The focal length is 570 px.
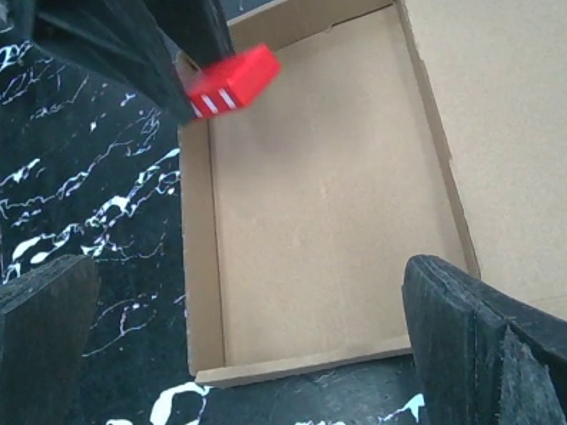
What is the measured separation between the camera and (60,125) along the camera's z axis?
0.421 metres

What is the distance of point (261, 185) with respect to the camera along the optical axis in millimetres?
321

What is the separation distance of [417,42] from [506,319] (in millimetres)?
211

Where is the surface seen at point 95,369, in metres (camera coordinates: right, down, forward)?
(-0.111, 0.092, 0.330)

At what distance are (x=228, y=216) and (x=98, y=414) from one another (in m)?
0.134

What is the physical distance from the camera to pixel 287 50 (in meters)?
0.348

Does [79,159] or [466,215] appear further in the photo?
[79,159]

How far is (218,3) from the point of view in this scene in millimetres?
256

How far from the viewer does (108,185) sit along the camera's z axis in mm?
377

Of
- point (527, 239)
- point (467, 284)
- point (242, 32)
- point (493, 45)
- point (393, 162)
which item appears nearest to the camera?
point (467, 284)

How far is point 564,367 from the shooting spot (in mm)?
72

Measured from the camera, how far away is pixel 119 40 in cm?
23.6

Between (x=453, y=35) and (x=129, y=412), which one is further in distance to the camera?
(x=129, y=412)

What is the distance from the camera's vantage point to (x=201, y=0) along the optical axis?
25.0 centimetres

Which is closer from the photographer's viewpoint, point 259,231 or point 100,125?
point 259,231

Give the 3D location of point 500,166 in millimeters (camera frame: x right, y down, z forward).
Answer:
(92, -19, 239)

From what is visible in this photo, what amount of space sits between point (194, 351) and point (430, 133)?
0.526 ft

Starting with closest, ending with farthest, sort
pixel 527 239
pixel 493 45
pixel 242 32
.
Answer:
pixel 527 239
pixel 493 45
pixel 242 32

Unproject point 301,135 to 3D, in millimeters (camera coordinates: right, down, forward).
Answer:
(10, -44, 322)

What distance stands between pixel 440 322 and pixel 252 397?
187 mm

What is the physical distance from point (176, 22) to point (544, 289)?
0.200 m

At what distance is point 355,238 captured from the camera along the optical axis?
11.28 inches
